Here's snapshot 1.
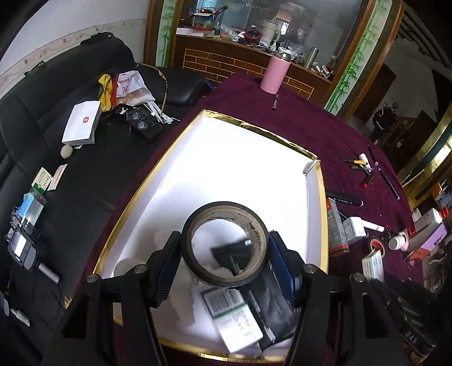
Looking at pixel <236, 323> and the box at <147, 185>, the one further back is the box at <147, 185>.
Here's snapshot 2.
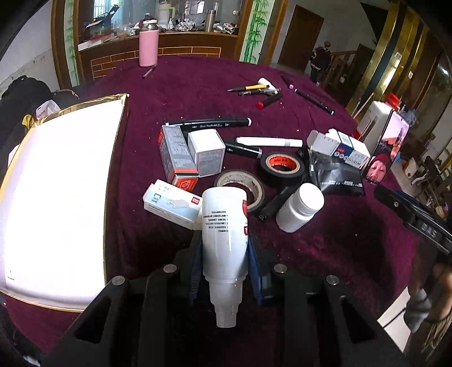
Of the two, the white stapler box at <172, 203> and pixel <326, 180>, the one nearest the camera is the white stapler box at <172, 203>.
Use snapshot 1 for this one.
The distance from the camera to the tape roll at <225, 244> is 190 mm.
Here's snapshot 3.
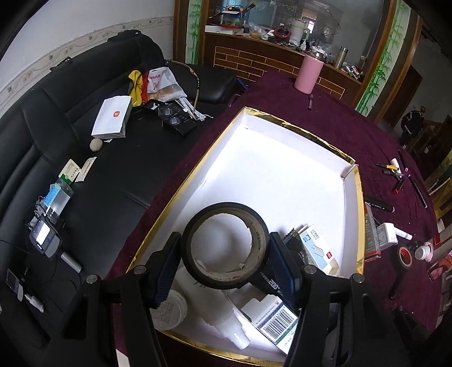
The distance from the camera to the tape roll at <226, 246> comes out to 177 mm.
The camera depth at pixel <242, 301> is 132 mm.
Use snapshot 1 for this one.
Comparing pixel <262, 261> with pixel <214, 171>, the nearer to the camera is pixel <262, 261>.
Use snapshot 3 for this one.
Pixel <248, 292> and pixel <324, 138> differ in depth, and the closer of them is pixel <248, 292>.
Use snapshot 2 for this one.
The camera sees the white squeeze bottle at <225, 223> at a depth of 103 mm.
